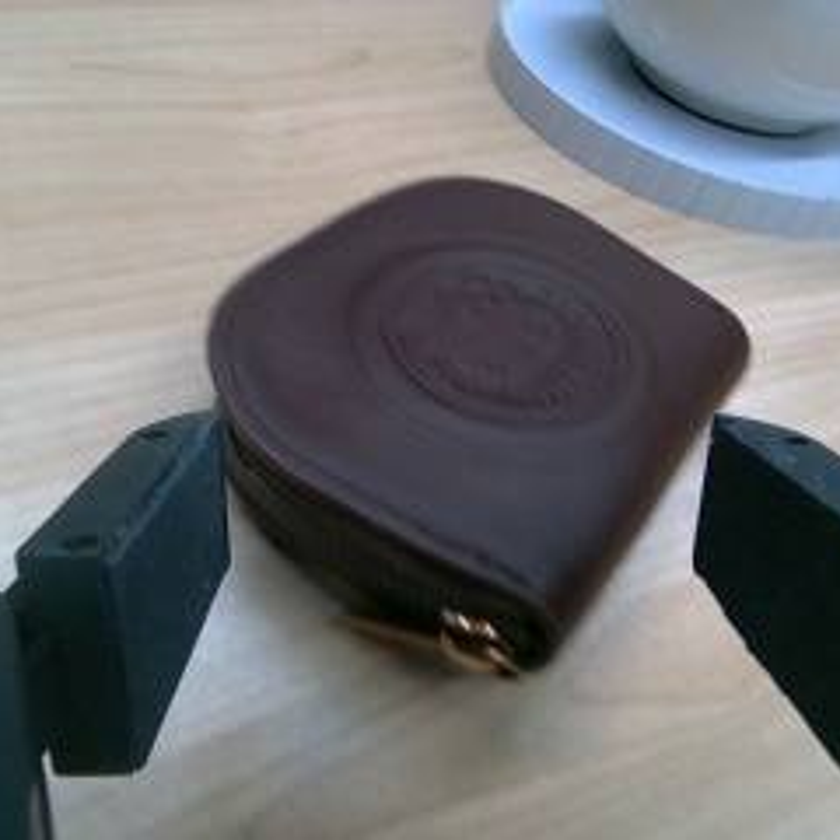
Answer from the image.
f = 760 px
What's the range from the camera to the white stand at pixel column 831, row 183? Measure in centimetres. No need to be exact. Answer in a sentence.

The camera depth at the white stand at pixel column 831, row 183 is 24 cm.

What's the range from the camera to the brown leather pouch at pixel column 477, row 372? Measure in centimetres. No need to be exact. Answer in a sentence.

The camera depth at the brown leather pouch at pixel column 477, row 372 is 14 cm.

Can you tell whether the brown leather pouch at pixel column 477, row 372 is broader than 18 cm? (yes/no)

No.

